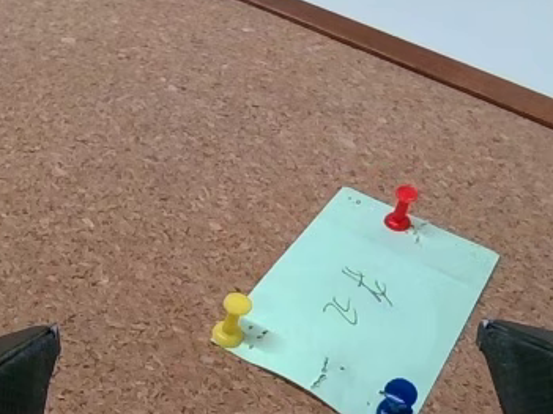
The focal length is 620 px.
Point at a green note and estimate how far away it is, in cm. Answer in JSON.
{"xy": [364, 304], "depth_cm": 16.1}
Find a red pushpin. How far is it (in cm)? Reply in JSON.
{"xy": [396, 221], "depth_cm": 18.2}
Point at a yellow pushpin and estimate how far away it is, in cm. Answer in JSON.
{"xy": [227, 334], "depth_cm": 14.9}
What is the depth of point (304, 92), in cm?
22.9
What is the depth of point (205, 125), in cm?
21.1
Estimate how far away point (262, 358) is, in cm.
14.7
